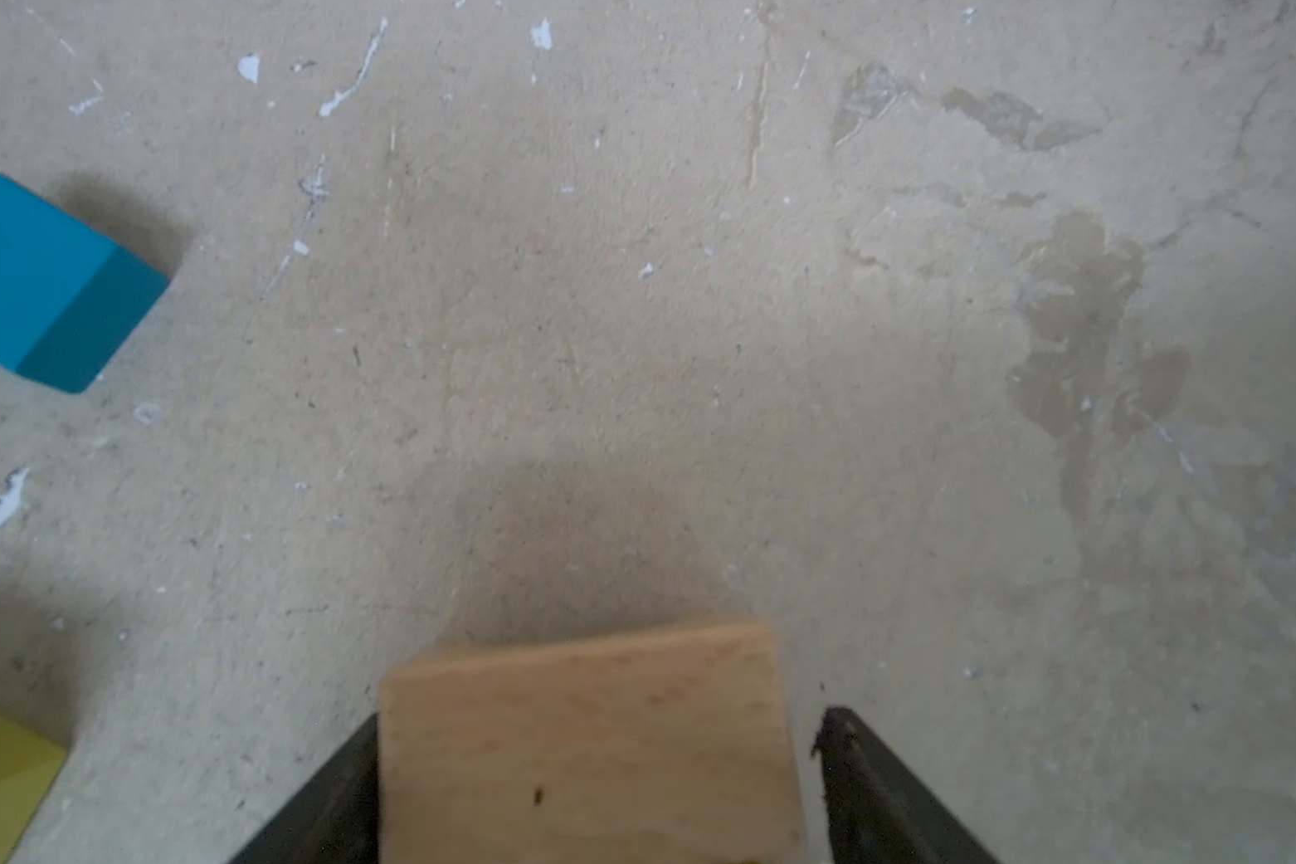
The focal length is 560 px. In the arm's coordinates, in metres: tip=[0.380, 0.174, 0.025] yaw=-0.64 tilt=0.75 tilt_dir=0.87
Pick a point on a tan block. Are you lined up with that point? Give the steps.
Tan block: at (588, 749)
Where the gripper would land if lowered straight down: (603, 746)
Error right in the image: about -0.003 m
Error up in the image: about 0.003 m
Image right, in the arm's axes = (cos(yaw), sin(yaw)) = (cos(-0.64), sin(-0.64)) = (0.802, -0.597)
Image up, in the arm's axes = (-sin(yaw), cos(yaw)) = (0.597, 0.802)
Move = error right * image right + error up * image up = -0.003 * (0.802, -0.597) + 0.003 * (0.597, 0.802) = (-0.001, 0.004) m
Goal = tip + move = (0.380, 0.174) + (-0.001, 0.004) = (0.379, 0.178) m
Length of the move = sqrt((-0.001)^2 + 0.004^2) = 0.004 m
Lined up (within 0.02 m)? 0.004 < 0.02, so yes
